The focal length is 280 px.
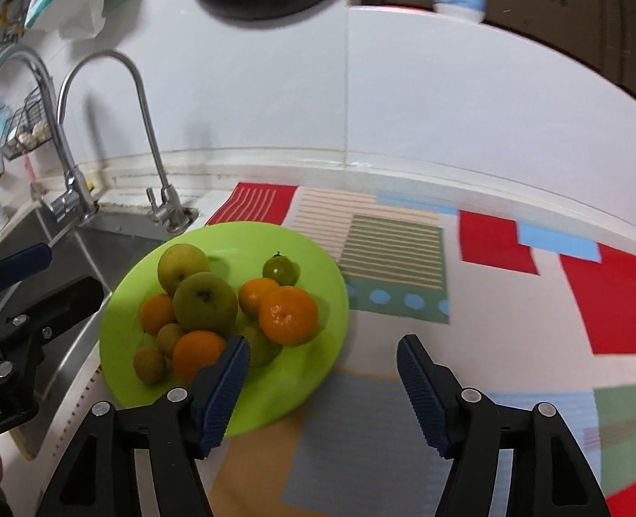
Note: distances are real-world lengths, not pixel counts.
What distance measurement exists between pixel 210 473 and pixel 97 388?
0.116 m

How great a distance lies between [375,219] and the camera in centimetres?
32.0

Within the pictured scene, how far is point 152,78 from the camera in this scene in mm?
312

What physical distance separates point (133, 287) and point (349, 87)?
0.315 meters

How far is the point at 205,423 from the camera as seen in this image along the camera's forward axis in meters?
0.065

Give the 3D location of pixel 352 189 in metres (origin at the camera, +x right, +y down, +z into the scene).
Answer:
(0.043, -0.088, 0.353)

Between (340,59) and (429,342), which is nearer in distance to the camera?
(429,342)

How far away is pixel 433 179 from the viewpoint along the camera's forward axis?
320mm

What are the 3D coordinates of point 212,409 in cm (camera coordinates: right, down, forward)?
(-3.2, 4.5, 7.2)

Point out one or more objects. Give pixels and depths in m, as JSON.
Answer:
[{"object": "patterned mat", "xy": [502, 322], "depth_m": 0.210}, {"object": "big orange", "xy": [288, 321], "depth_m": 0.179}]

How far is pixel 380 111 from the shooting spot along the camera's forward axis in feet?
0.956

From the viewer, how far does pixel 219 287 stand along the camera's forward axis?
0.193 meters

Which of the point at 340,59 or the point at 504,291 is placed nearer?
the point at 504,291

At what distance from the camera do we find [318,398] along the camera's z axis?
175 millimetres

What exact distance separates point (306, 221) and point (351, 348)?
0.170m

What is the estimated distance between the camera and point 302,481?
5.18 inches

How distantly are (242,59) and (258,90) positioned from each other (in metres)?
0.049

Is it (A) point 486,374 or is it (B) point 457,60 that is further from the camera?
(B) point 457,60
